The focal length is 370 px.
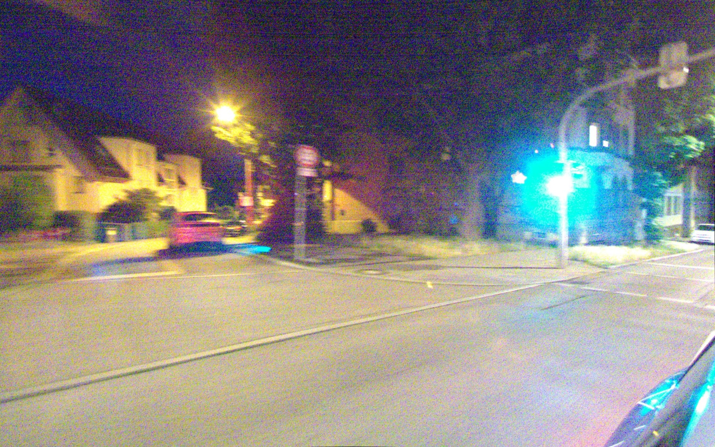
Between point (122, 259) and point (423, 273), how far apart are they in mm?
9551

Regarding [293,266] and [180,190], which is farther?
[180,190]

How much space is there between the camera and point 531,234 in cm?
2084

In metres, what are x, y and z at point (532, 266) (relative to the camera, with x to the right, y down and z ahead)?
(5.39, 1.35, 11.11)

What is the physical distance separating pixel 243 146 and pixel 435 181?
1322 centimetres

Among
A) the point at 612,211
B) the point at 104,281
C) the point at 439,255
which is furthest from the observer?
the point at 612,211

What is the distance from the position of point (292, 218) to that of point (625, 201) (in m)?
21.2

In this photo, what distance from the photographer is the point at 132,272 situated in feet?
29.0

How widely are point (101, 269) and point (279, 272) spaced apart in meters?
4.94

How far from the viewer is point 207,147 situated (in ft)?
216

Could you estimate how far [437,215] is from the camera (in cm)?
2616

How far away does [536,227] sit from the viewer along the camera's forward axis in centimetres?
2061

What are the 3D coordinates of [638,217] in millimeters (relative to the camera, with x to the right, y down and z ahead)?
(19638, -117, 25393)

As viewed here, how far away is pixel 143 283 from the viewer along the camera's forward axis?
7.39m

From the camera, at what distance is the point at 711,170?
39.6 m

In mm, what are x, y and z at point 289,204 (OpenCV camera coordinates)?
(-3202, -727, 18879)

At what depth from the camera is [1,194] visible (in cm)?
1600

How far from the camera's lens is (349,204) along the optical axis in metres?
27.3

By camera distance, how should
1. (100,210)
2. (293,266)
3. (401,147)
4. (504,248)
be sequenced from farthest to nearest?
(100,210) → (401,147) → (504,248) → (293,266)

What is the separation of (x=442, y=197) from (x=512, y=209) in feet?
16.9

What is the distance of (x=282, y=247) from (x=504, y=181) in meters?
14.7

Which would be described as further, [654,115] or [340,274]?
[654,115]

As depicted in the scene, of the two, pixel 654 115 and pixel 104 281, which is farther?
pixel 654 115
